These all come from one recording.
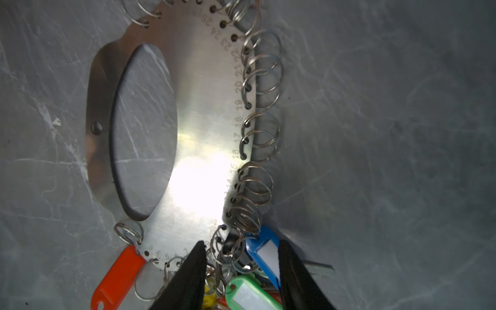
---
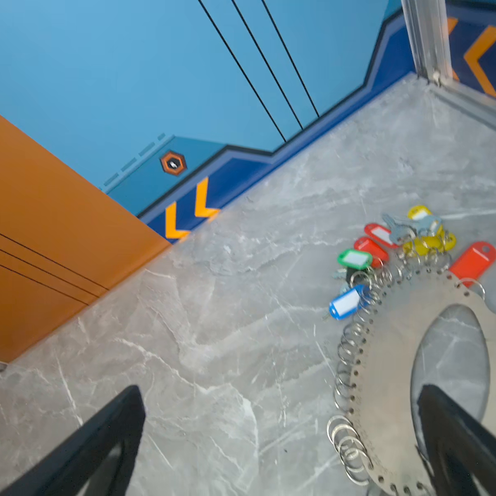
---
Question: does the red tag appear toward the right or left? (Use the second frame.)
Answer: right

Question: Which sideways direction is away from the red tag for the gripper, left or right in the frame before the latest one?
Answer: right

